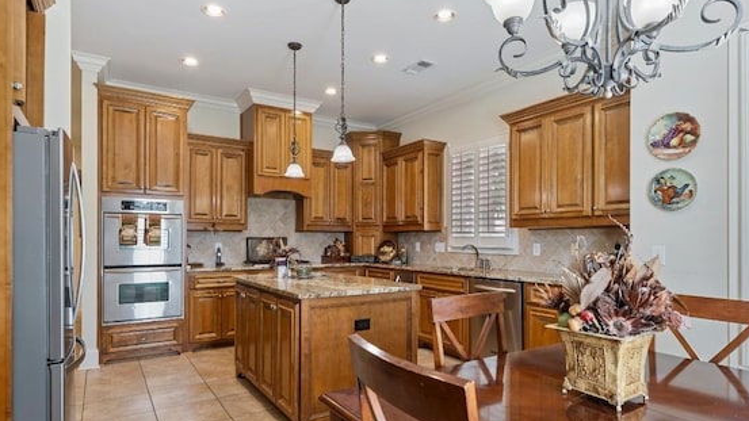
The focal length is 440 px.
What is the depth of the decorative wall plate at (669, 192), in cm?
274.4
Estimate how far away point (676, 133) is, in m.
2.748
